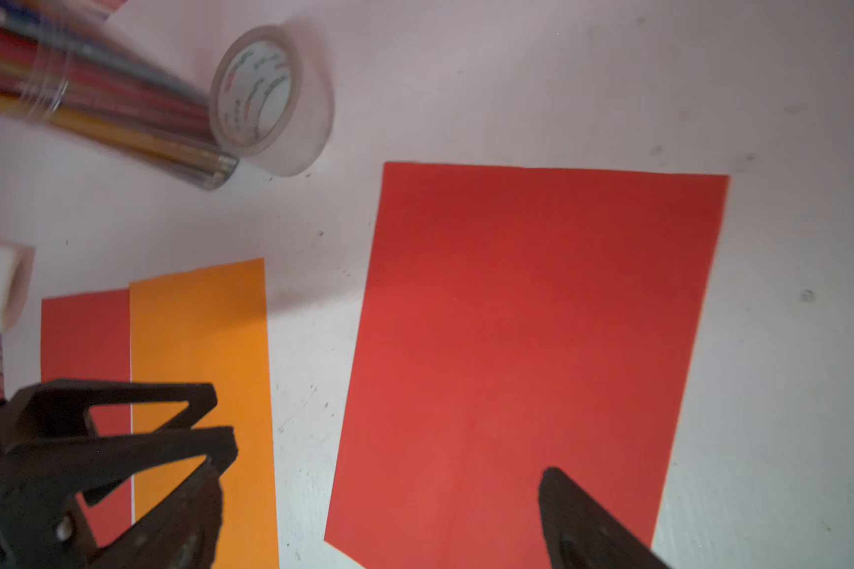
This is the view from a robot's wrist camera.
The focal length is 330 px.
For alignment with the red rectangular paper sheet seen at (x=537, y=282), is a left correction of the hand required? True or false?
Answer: False.
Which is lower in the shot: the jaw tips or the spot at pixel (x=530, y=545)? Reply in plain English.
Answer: The spot at pixel (x=530, y=545) is lower in the shot.
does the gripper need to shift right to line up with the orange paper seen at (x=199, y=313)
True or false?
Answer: False.
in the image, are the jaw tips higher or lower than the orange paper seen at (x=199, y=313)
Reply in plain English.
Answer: The jaw tips are lower in the image.
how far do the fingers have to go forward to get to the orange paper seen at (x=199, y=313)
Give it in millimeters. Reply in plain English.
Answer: To be level with the orange paper seen at (x=199, y=313), the gripper must still advance 241 mm.
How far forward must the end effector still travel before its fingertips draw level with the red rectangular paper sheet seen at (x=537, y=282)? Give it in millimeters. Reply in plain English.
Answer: Along the tool axis, the red rectangular paper sheet seen at (x=537, y=282) sits beyond the tool tip by 142 mm.
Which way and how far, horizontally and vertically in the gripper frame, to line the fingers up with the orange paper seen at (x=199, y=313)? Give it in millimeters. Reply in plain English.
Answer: The sideways and vertical offset from the gripper's axis to the orange paper seen at (x=199, y=313) is 198 mm to the left and 82 mm down.
